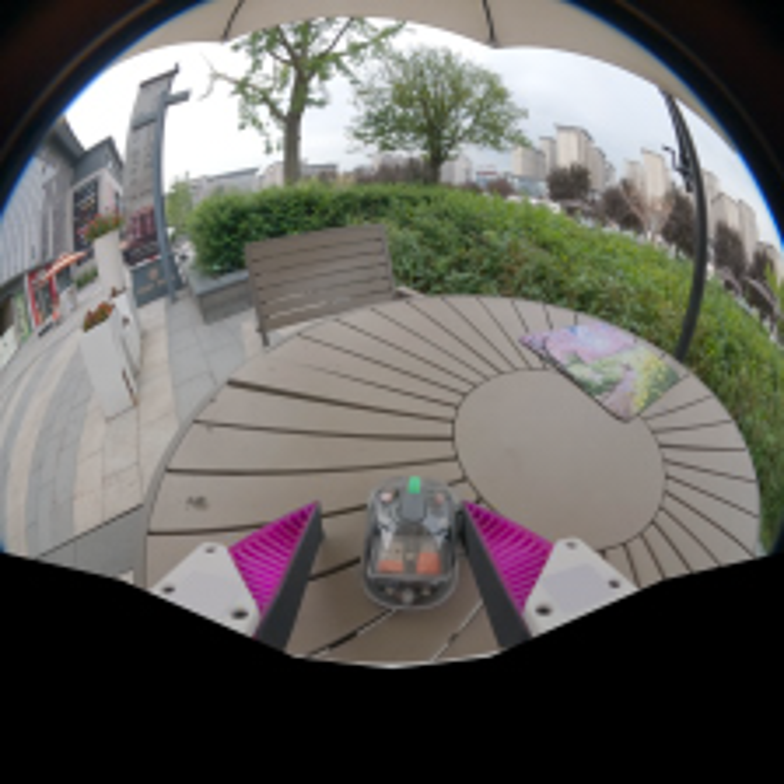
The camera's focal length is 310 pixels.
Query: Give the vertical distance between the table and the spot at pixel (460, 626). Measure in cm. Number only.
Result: 0.0
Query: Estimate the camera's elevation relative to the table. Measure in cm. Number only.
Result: 20.0
